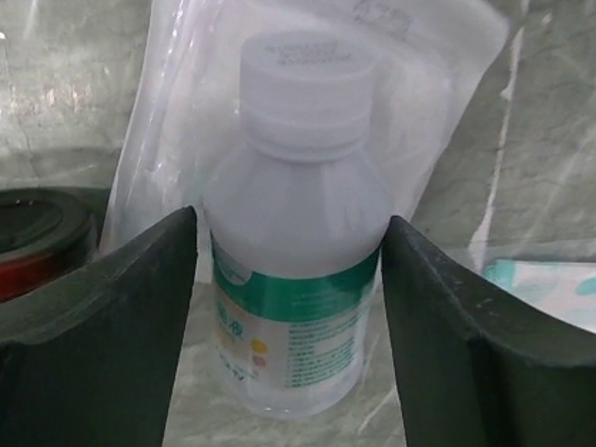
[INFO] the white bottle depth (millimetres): 122
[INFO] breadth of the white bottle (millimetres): 43
